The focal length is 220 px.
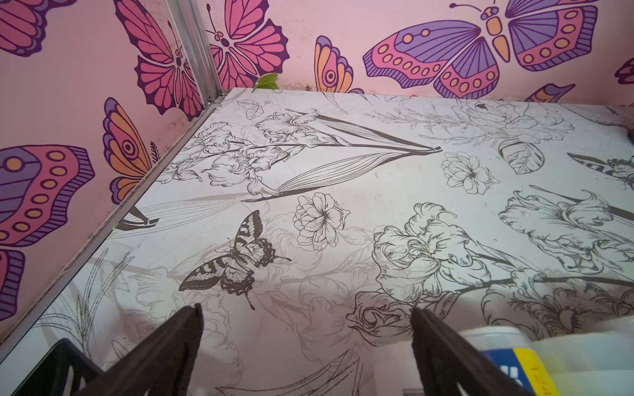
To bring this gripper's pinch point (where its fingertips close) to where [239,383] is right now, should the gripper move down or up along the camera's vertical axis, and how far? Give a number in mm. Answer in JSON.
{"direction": "down", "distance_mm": 62}

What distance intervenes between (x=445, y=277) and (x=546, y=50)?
1.243 ft

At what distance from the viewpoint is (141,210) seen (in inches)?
9.40

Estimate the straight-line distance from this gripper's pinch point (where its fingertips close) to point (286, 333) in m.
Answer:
0.076

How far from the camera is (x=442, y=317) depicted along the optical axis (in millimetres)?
159

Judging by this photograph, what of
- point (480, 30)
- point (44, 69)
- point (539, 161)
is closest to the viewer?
point (44, 69)

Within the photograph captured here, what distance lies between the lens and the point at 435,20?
0.328 metres

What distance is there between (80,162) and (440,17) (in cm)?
51.0

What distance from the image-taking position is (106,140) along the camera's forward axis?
0.941 feet

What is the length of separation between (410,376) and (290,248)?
0.396 feet

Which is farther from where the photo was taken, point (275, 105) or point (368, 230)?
point (275, 105)

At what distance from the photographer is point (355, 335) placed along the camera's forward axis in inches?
6.09

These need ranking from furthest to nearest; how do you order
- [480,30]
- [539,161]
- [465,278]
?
1. [480,30]
2. [539,161]
3. [465,278]

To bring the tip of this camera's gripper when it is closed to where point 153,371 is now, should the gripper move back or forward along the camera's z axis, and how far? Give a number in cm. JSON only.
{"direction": "back", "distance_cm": 2.7}

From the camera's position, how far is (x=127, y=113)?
312mm

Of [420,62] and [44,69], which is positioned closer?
[44,69]

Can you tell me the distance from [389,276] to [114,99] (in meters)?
0.382

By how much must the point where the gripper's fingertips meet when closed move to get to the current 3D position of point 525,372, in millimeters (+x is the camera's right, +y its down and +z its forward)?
(108, 31, 14)

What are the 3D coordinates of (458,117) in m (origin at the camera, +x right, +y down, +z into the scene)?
(0.220, -0.104, 0.322)

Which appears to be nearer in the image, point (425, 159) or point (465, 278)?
point (465, 278)

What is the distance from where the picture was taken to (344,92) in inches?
16.69

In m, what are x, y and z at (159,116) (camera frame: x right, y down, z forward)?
(-0.241, -0.119, 0.364)

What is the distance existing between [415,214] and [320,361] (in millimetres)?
148

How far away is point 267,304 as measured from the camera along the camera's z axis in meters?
0.171

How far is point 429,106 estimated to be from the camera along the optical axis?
0.345 meters

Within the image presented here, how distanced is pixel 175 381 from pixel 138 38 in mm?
406

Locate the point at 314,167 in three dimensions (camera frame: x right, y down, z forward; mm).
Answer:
(10, -31, 269)
